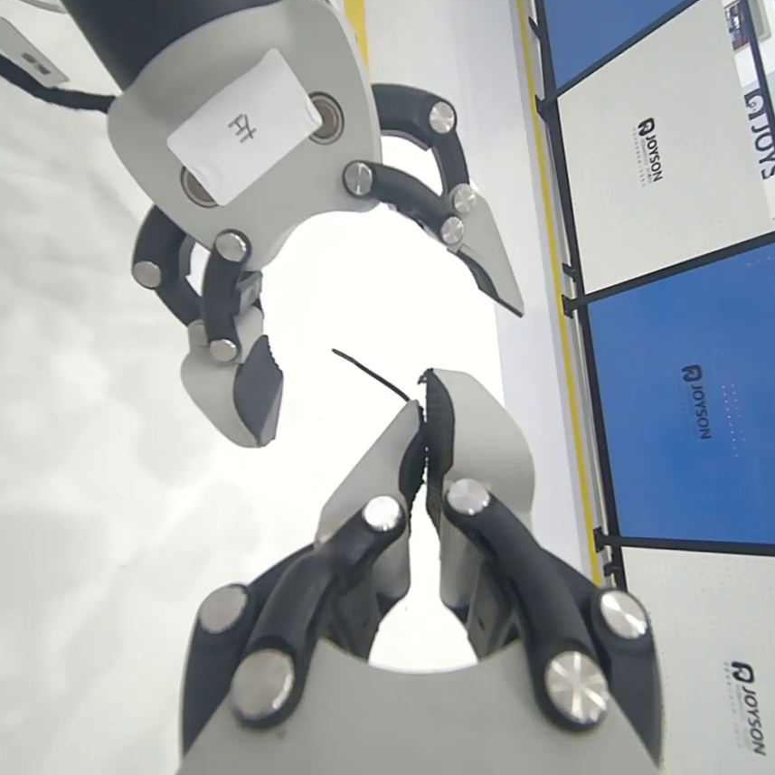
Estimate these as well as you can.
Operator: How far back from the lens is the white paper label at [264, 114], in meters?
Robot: 0.109 meters
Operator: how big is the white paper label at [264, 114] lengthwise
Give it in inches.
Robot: 1.5 inches
